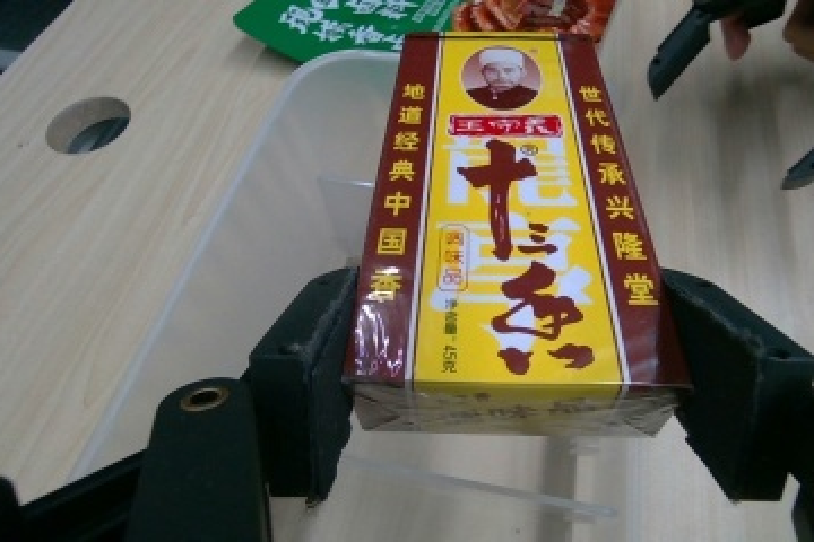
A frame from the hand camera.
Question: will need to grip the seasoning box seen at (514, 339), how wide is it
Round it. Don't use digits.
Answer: Two inches

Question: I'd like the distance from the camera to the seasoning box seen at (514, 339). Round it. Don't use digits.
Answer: Three inches

